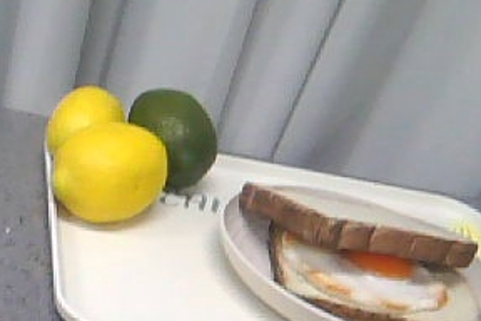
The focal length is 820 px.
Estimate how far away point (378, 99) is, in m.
0.762
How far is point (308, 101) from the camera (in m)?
0.718
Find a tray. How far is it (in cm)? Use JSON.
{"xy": [149, 281], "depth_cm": 49.2}
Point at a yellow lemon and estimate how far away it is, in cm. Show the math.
Position in the image: (107, 176)
Opposite edges: (54, 172), (166, 172)
Size in the image = 166 - 54 = 112 px
Physical size ≈ 7.3 cm
Depth = focal length × physical size / size in the image = 820 × 7.3 / 112 = 53.4 cm
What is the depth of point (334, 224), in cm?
47.7
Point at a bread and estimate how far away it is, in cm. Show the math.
Position in the image: (326, 221)
Opposite edges: (239, 200), (475, 252)
Size in the image = √((475 - 239)² + (252 - 200)²) = 242 px
Physical size ≈ 15.5 cm
Depth = focal length × physical size / size in the image = 820 × 15.5 / 242 = 52.5 cm
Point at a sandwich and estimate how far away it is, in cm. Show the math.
Position in the image: (359, 259)
Opposite edges: (268, 230), (478, 303)
Size in the image = √((478 - 268)² + (303 - 230)²) = 222 px
Physical size ≈ 14.4 cm
Depth = focal length × physical size / size in the image = 820 × 14.4 / 222 = 53.2 cm
